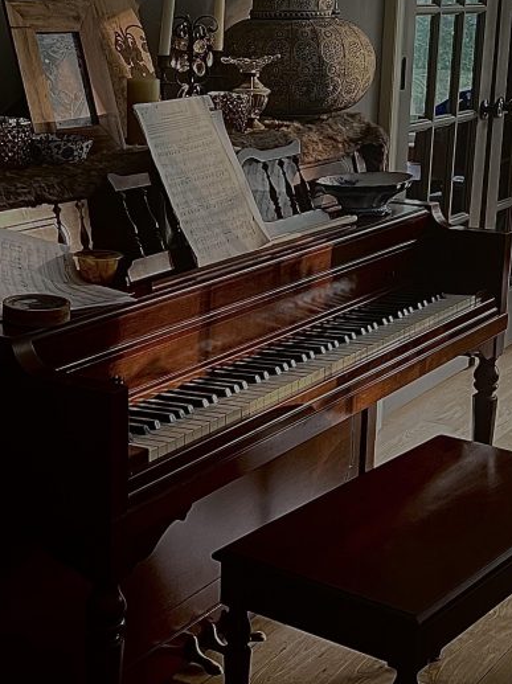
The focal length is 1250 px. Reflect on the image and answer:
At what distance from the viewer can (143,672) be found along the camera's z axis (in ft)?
8.00

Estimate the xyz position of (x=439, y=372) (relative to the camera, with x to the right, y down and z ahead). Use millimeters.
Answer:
(666, 110, 4586)

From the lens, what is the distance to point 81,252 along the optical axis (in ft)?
6.98

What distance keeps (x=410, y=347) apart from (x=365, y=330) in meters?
0.10

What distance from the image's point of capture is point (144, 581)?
2.39 m

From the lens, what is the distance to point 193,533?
251 centimetres

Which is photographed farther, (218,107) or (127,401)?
(218,107)

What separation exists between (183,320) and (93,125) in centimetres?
53

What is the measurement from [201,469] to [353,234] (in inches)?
33.0

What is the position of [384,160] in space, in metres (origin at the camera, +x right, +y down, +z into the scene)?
(0.31, -0.44, 3.05)

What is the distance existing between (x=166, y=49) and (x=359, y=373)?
838 millimetres

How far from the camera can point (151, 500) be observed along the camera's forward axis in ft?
5.99

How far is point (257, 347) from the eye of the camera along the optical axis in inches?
91.3

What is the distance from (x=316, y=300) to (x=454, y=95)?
6.61 ft

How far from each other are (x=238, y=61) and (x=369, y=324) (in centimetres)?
63

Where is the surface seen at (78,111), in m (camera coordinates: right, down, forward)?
(-0.35, -0.45, 2.42)

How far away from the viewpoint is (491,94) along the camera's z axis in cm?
457

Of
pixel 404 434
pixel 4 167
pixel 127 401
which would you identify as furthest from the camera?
pixel 404 434

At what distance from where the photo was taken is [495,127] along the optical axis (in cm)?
464

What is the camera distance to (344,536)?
2058mm

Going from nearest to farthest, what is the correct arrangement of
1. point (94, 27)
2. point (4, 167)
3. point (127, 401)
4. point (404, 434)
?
point (127, 401), point (4, 167), point (94, 27), point (404, 434)

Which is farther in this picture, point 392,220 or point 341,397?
point 392,220

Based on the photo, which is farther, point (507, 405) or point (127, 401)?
point (507, 405)
